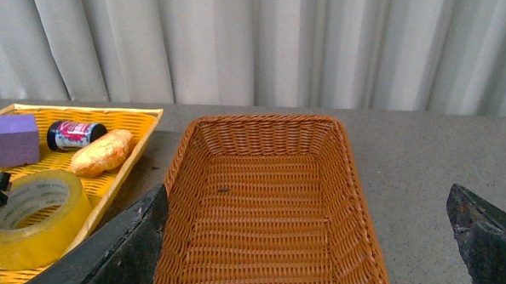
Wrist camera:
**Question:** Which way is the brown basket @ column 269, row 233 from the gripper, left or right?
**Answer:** The answer is left.

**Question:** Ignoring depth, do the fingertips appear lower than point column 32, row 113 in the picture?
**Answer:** Yes.

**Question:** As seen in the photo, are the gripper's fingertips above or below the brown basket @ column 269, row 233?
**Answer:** The gripper's fingertips appear above the brown basket @ column 269, row 233 in the photo.

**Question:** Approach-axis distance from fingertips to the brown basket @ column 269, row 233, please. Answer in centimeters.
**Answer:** About 21.0 cm.

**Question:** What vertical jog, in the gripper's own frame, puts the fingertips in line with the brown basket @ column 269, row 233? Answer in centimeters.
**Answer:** The gripper should go 26.0 cm down.

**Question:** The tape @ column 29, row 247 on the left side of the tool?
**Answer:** Yes

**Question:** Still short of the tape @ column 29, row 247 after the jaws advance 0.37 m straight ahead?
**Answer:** No

